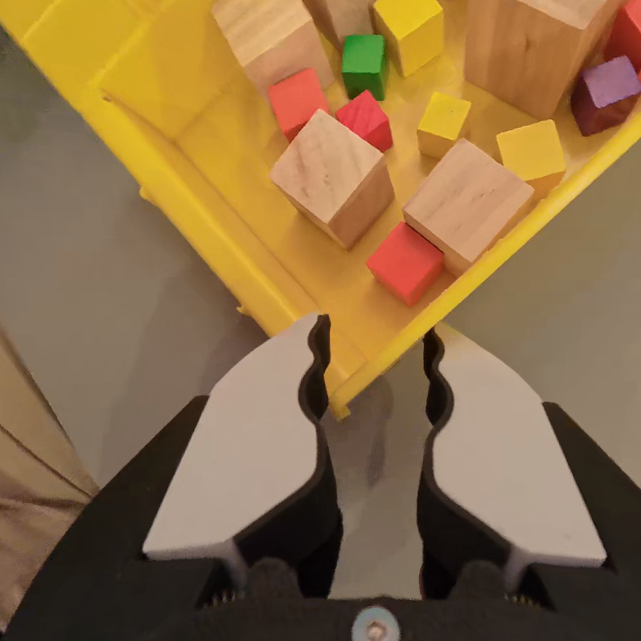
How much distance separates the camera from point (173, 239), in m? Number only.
0.254

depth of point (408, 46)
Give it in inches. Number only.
7.7

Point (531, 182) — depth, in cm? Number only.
16.2

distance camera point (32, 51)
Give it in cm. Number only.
18.6

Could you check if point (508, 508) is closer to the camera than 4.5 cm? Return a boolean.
false

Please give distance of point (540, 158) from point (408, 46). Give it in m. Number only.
0.084

